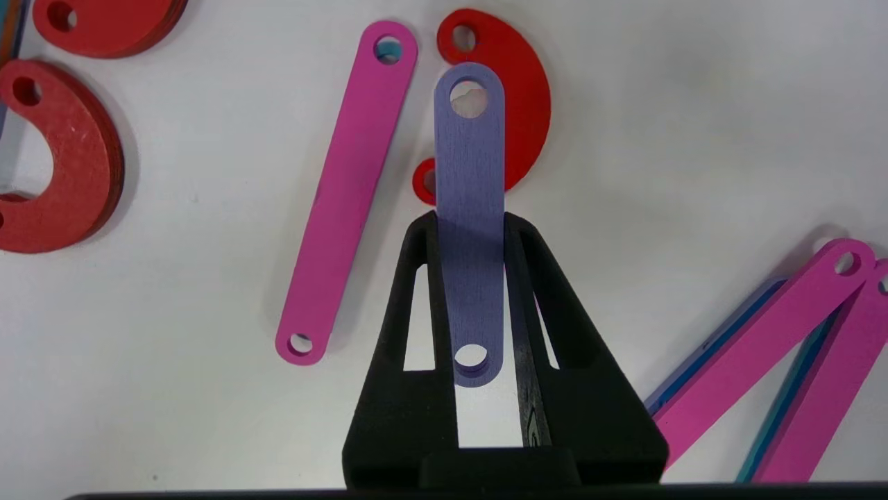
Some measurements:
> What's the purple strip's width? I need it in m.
around 0.018 metres
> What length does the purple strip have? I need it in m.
around 0.089 metres
